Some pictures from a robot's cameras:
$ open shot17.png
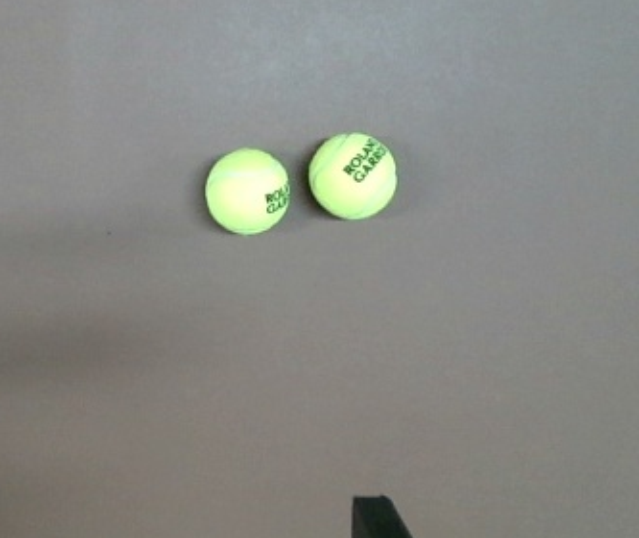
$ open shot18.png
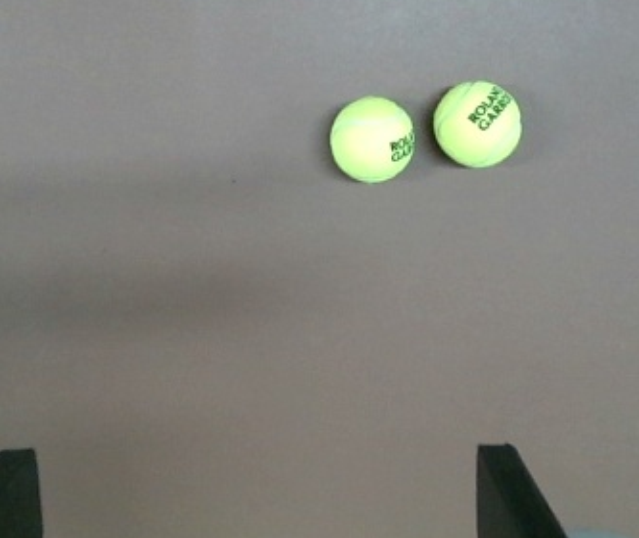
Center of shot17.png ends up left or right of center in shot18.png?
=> right
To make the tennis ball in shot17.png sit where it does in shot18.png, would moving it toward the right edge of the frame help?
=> yes
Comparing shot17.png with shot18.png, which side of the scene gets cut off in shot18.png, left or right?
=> right
